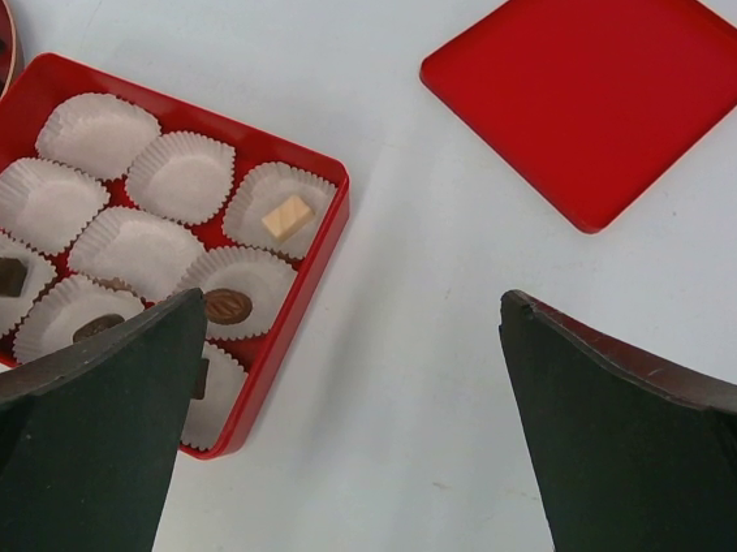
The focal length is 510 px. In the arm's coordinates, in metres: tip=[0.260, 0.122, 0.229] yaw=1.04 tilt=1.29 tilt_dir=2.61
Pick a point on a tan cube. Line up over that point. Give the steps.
Tan cube: at (292, 214)
Spot straight below the gripper: (357, 390)
Offset right in the image ≈ -0.046 m
Offset up in the image ≈ 0.122 m
Image right, in the arm's axes = (cos(yaw), sin(yaw)) = (cos(1.04), sin(1.04)) = (0.506, 0.862)
Image up, in the arm's axes = (-sin(yaw), cos(yaw)) = (-0.862, 0.506)
Move = offset right × image right + offset up × image up = -0.046 × (0.506, 0.862) + 0.122 × (-0.862, 0.506) = (-0.128, 0.022) m
New position = tip + move = (0.260, 0.122) + (-0.128, 0.022) = (0.132, 0.144) m
Distance to move = √((-0.128)² + 0.022²) = 0.130 m
Lined up before moving (within 0.02 m)? 0.130 ≥ 0.02, so no
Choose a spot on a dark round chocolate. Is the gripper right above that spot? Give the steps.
Dark round chocolate: at (225, 307)
Spot straight below the gripper: (357, 390)
Offset right in the image ≈ -0.089 m
Offset up in the image ≈ 0.052 m
Image right, in the arm's axes = (cos(yaw), sin(yaw)) = (cos(1.04), sin(1.04)) = (0.506, 0.862)
Image up, in the arm's axes = (-sin(yaw), cos(yaw)) = (-0.862, 0.506)
Move = offset right × image right + offset up × image up = -0.089 × (0.506, 0.862) + 0.052 × (-0.862, 0.506) = (-0.090, -0.050) m
New position = tip + move = (0.260, 0.122) + (-0.090, -0.050) = (0.170, 0.072) m
Distance to move = √((-0.090)² + (-0.050)²) = 0.103 m
Lined up (within 0.02 m)? 0.103 ≥ 0.02, so no
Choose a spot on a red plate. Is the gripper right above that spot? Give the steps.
Red plate: at (602, 70)
Spot straight below the gripper: (357, 390)
Offset right in the image ≈ 0.212 m
Offset up in the image ≈ 0.263 m
Image right, in the arm's axes = (cos(yaw), sin(yaw)) = (cos(1.04), sin(1.04)) = (0.506, 0.862)
Image up, in the arm's axes = (-sin(yaw), cos(yaw)) = (-0.862, 0.506)
Move = offset right × image right + offset up × image up = 0.212 × (0.506, 0.862) + 0.263 × (-0.862, 0.506) = (-0.119, 0.316) m
New position = tip + move = (0.260, 0.122) + (-0.119, 0.316) = (0.141, 0.438) m
Distance to move = √((-0.119)² + 0.316²) = 0.338 m
Lined up (within 0.02 m)? 0.338 ≥ 0.02, so no
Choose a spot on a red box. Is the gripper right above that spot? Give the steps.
Red box: at (52, 80)
Spot straight below the gripper: (357, 390)
Offset right in the image ≈ -0.227 m
Offset up in the image ≈ 0.219 m
Image right, in the arm's axes = (cos(yaw), sin(yaw)) = (cos(1.04), sin(1.04)) = (0.506, 0.862)
Image up, in the arm's axes = (-sin(yaw), cos(yaw)) = (-0.862, 0.506)
Move = offset right × image right + offset up × image up = -0.227 × (0.506, 0.862) + 0.219 × (-0.862, 0.506) = (-0.304, -0.085) m
New position = tip + move = (0.260, 0.122) + (-0.304, -0.085) = (-0.044, 0.037) m
Distance to move = √((-0.304)² + (-0.085)²) = 0.316 m
Lined up (within 0.02 m)? 0.316 ≥ 0.02, so no
